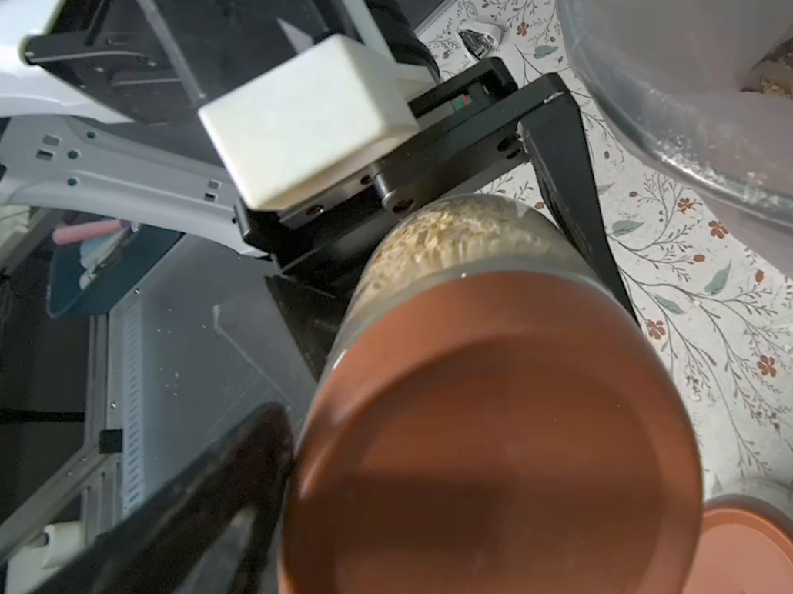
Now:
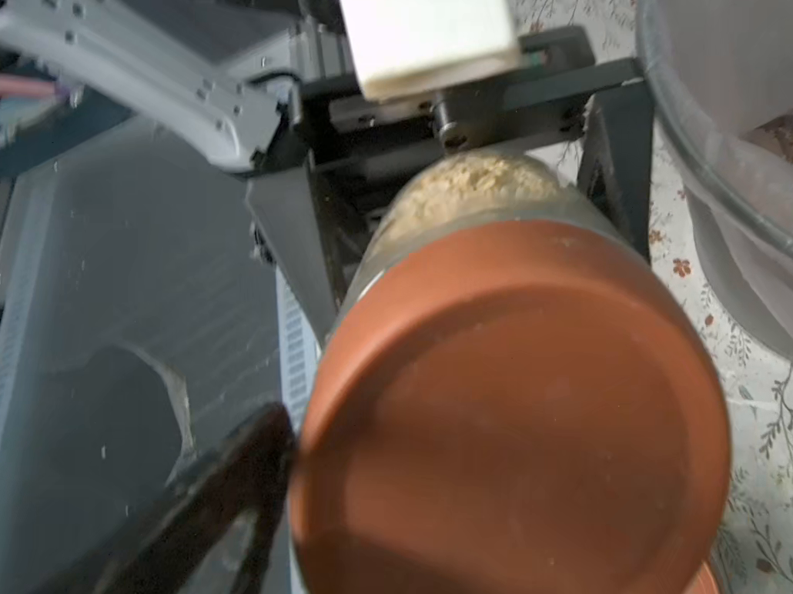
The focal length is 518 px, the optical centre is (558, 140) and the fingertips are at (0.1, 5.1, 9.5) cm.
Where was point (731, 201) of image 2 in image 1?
[679, 171]
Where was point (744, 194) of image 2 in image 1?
[693, 157]
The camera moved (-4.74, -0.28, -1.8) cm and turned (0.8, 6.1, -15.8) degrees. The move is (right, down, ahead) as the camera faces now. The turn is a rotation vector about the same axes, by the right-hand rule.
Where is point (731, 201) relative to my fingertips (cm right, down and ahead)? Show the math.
Match in image 1: (679, 171)
Lens distortion: small
Without the rotation = (679, 171) rotated by (-0.8, -6.1, 15.8) degrees = (609, 201)
Disparity in x = 609 - 731 = -122 px
Pixels from centre = 609 - 558 = 51 px
Depth = (focal length * move right - pixels from centre * move ahead) / disparity = (518 * (-4.74) - 51 * (-1.8)) / (-122) = (-2455.32 - (-91.8)) / (-122) = -2363.52 / (-122) = 19.4 cm
Right of the camera = (x - centre x) * depth / focal length = (731 - 558) * 19.4 / 518 = 6.5 cm
Down from the camera = (y - centre y) * depth / focal length = (201 - 140) * 19.4 / 518 = 2.3 cm
From the fingertips = (right, down, depth) - fingertips = (6.5, 2.3, 19.4) - (0.1, 5.1, 9.5) = (6.4, -2.8, 9.9) cm
Between the fingers? no
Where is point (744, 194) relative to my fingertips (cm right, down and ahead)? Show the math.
Match in image 1: (693, 157)
Lens distortion: small
Without the rotation = (693, 157) rotated by (-0.8, -6.1, 15.8) degrees = (626, 192)
Disparity in x = 626 - 744 = -118 px
Pixels from centre = 626 - 558 = 68 px
Depth = (focal length * move right - pixels from centre * move ahead) / disparity = (518 * (-4.74) - 68 * (-1.8)) / (-118) = (-2455.32 - (-122.4)) / (-118) = -2332.92 / (-118) = 19.8 cm
Right of the camera ≈ 7.1 cm
Down from the camera ≈ 1.9 cm
From the fingertips = (right, down, depth) - fingertips = (7.1, 1.9, 19.8) - (0.1, 5.1, 9.5) = (7.0, -3.2, 10.3) cm
Between the fingers? no
